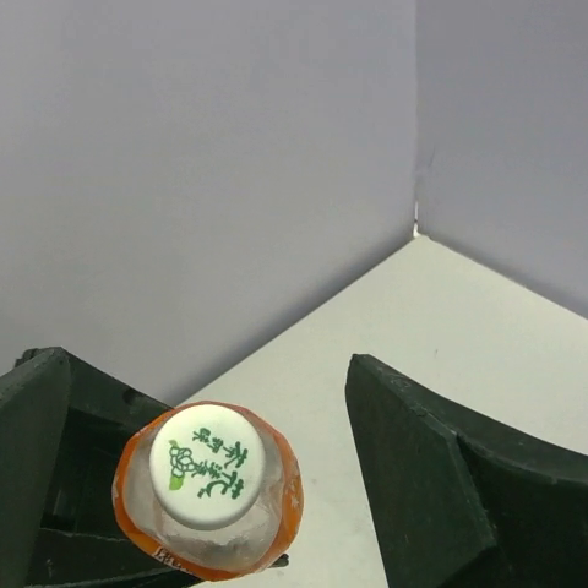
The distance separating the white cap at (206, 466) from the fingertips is 2.9 cm.
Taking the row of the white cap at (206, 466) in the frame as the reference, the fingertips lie above it.
